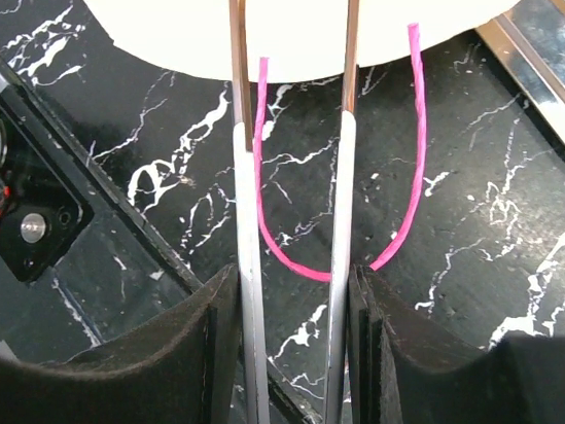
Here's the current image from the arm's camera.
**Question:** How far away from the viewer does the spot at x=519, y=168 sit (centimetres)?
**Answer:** 21.2

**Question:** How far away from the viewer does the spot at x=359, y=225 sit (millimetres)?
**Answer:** 236

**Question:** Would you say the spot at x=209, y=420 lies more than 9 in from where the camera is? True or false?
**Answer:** false

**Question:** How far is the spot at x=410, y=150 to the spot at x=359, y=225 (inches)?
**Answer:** 1.9

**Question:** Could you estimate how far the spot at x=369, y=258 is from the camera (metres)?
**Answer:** 0.233

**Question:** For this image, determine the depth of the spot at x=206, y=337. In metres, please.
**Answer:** 0.094

